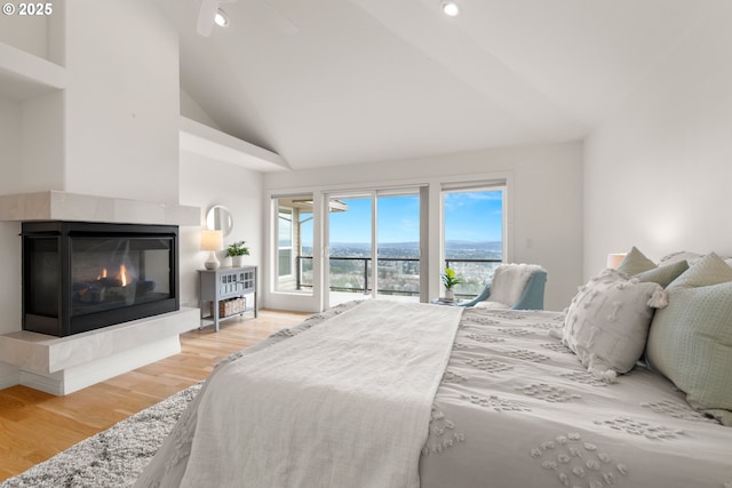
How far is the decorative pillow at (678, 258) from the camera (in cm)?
182.9
